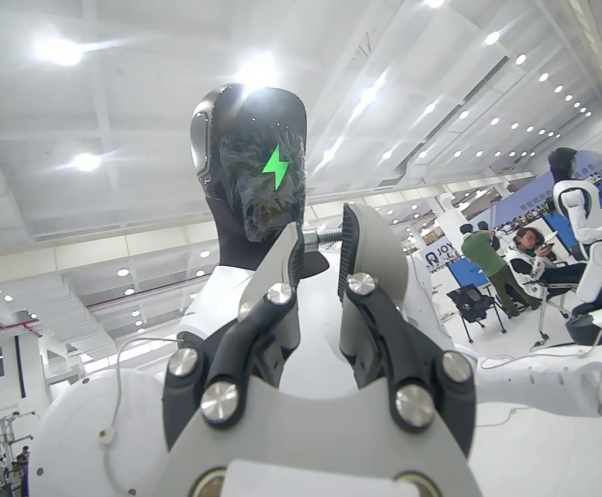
Measured from the camera, the point at (240, 269) is 0.370 m away.
The camera depth at the point at (429, 120) is 4.778 m.
As the crow flies, the point at (320, 377) to the point at (163, 133) is 3.856 m.
The distance from the camera to the point at (320, 377) is 0.274 m.
The distance between the lens and the point at (440, 392) is 0.066 m.
The distance between the lens and the point at (54, 77) is 2.464 m.
The point at (163, 133) appears at a camera distance of 3.301 m.
The point at (200, 362) sits 0.075 m from the camera.
